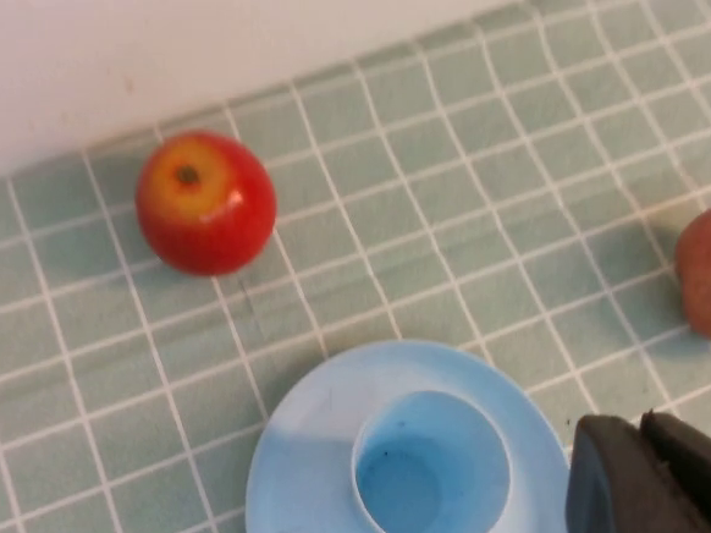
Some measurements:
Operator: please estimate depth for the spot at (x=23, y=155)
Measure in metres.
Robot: 0.461 metres
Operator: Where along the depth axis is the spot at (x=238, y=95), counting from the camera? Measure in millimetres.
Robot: 508 millimetres
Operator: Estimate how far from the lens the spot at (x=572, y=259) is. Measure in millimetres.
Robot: 490 millimetres
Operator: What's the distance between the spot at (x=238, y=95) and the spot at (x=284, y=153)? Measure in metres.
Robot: 0.053 metres
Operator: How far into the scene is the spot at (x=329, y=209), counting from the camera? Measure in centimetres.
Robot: 48.3 centimetres
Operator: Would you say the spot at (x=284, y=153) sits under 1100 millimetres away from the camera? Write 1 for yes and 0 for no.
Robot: 1
